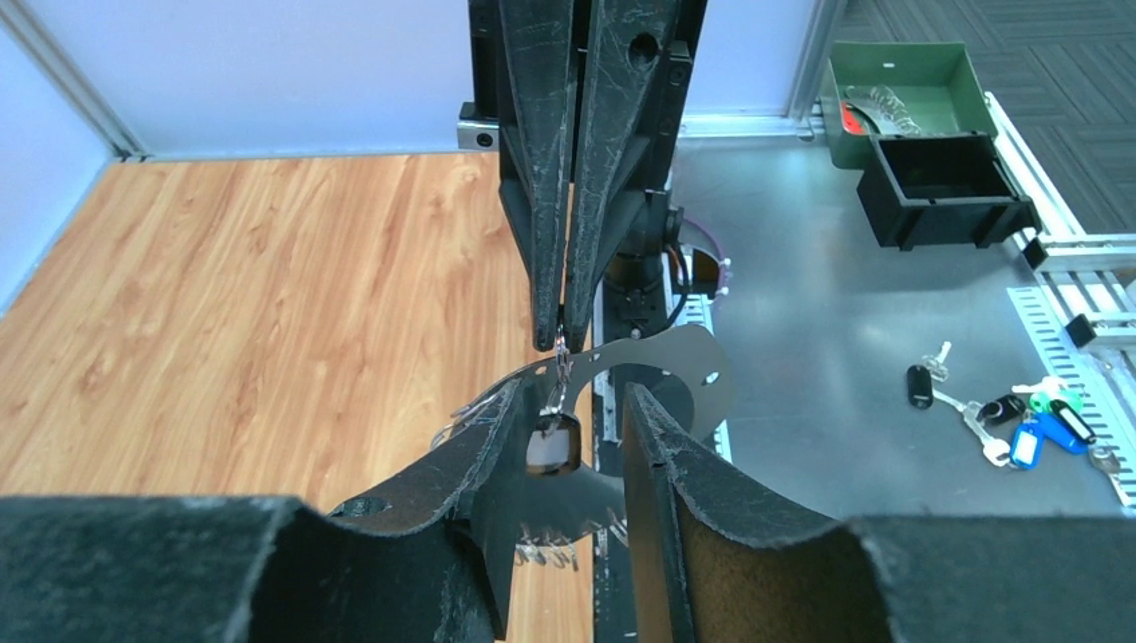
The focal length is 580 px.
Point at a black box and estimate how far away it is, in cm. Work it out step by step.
Pixel: (945, 184)
Opposite edges: (947, 136), (950, 243)
Span in pixels = √((950 - 947)² + (243 - 136)²) = 107 px
Actual span ≈ 13.2 cm
Depth = focal length × actual span / span in pixels = 580 × 13.2 / 107 = 71.6 cm
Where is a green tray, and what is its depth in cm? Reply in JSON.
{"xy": [925, 70], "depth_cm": 82.5}
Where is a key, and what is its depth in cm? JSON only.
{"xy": [996, 448], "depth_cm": 53.9}
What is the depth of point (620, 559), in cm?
50.3
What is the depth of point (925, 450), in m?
0.546
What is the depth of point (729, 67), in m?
0.783
